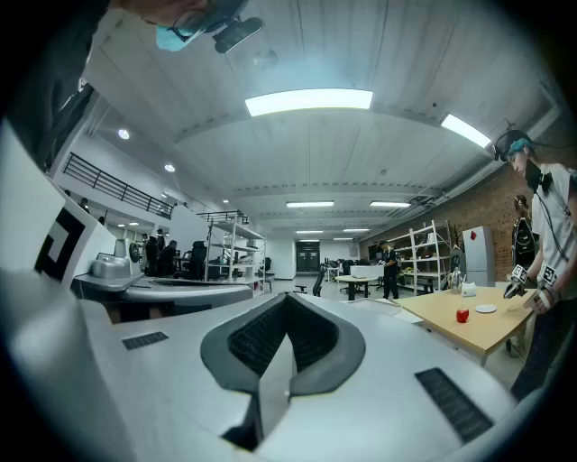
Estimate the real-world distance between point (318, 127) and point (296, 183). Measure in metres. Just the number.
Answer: 1.54
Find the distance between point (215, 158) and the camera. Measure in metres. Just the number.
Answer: 2.18
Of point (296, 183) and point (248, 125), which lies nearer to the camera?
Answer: point (248, 125)
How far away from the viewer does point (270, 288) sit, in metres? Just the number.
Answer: 4.62
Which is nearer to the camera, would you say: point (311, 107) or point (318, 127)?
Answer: point (311, 107)
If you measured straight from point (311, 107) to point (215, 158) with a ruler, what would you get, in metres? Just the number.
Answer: 1.95
